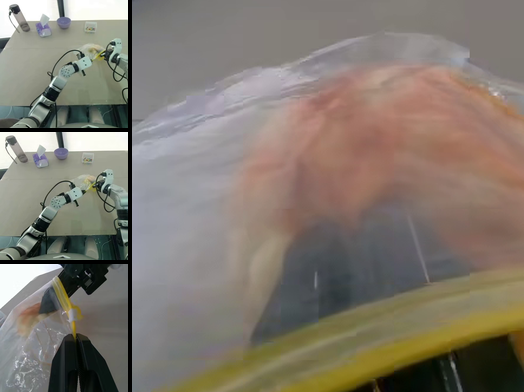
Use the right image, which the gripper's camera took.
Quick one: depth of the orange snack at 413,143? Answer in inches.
5 in.
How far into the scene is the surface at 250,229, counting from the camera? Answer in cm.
11 cm, roughly.
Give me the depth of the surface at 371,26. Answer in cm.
Approximately 27 cm.
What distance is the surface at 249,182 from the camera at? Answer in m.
Somewhere near 0.12 m.
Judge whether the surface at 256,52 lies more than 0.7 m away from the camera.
no
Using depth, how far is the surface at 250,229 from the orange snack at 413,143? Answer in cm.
approx 5 cm
